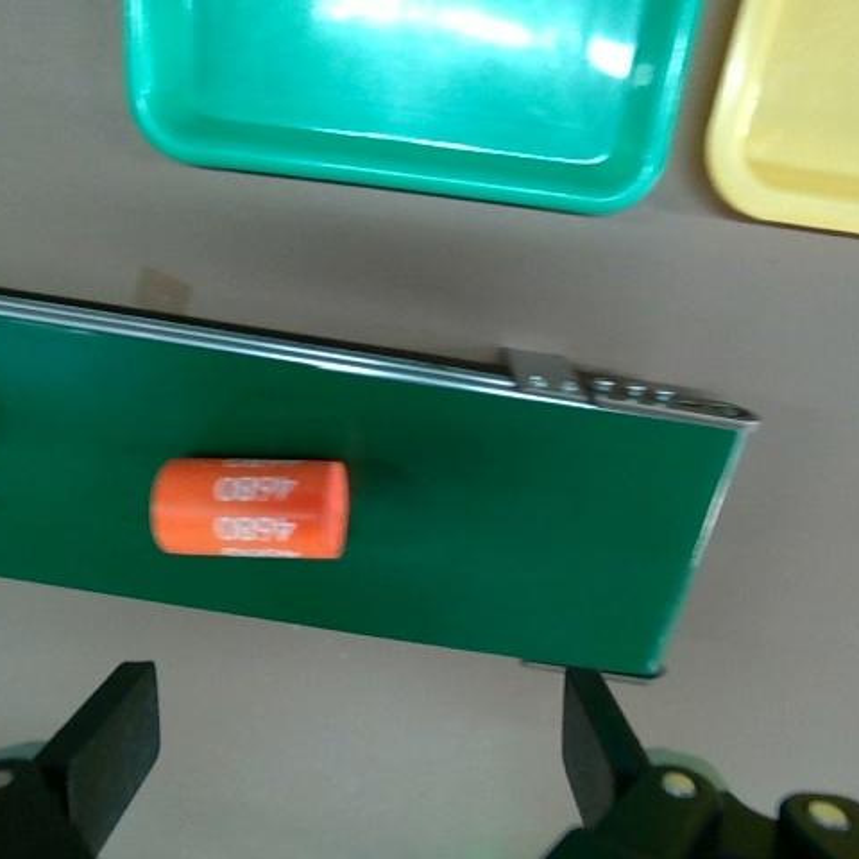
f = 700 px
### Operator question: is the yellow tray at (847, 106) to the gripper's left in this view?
No.

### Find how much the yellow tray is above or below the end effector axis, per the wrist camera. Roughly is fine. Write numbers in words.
Eight inches up.

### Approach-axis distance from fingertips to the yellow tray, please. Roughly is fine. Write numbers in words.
Seven inches.

